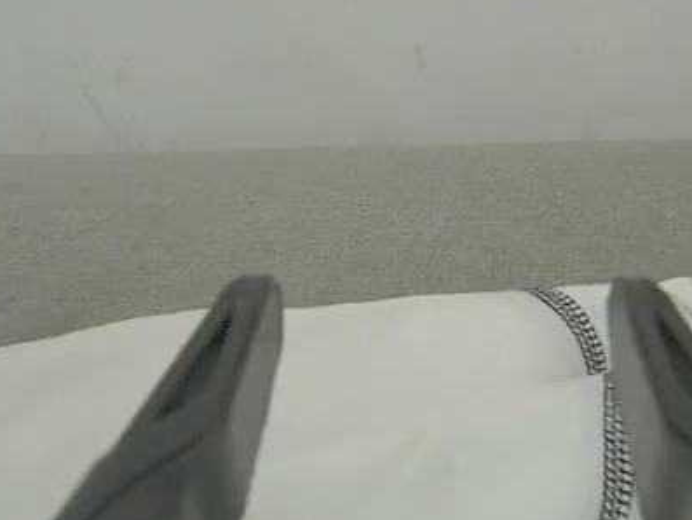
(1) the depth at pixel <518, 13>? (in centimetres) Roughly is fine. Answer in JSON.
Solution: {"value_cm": 54}
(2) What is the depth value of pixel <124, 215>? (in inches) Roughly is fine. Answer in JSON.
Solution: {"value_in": 17}
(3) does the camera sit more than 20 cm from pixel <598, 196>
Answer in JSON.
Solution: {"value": true}
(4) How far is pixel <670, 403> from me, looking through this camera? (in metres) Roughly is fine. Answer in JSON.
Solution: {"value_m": 0.09}
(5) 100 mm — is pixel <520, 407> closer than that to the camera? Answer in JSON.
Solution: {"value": false}
